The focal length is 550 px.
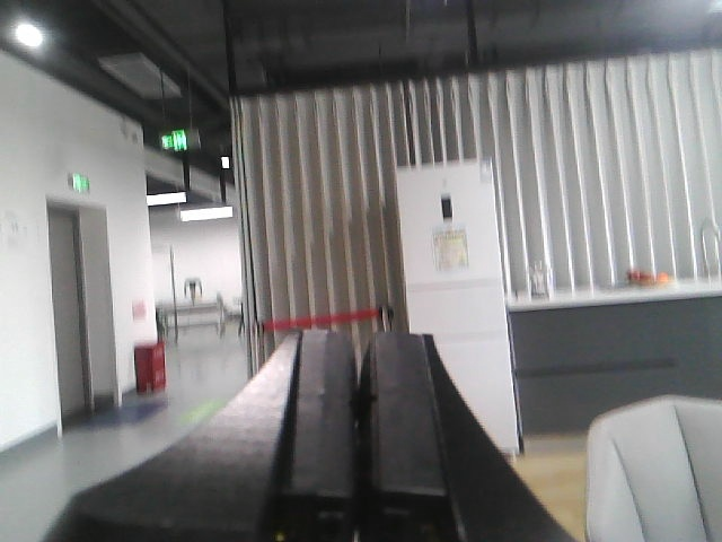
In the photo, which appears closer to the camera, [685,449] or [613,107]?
[685,449]

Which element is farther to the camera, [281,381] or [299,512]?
[281,381]

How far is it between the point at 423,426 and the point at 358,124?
153.10 inches

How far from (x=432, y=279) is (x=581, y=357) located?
1.02m

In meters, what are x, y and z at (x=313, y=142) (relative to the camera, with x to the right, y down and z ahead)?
(-0.345, -0.724, 3.893)

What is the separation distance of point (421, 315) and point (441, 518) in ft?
10.50

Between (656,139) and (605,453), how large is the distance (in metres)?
3.14

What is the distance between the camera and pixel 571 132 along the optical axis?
3683 mm

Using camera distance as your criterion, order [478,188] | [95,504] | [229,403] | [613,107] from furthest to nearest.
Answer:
[613,107] → [478,188] → [229,403] → [95,504]

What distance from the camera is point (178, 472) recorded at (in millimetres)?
69

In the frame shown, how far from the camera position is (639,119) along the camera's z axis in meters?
3.62

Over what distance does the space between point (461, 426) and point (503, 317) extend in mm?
3220

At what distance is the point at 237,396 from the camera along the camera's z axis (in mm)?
86

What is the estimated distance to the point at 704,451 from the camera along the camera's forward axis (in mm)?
1058

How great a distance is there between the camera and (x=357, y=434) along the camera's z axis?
0.09m

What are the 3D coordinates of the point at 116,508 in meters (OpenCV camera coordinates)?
(-0.028, 0.030, 0.063)

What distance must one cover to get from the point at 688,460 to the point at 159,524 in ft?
4.11

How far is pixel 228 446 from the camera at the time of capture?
0.245 ft

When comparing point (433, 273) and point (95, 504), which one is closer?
point (95, 504)

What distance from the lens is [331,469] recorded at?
0.07 m

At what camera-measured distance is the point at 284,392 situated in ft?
0.29

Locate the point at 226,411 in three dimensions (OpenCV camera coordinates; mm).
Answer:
(-20, 25, 82)

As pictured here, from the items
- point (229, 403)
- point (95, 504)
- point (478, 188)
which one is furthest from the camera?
point (478, 188)
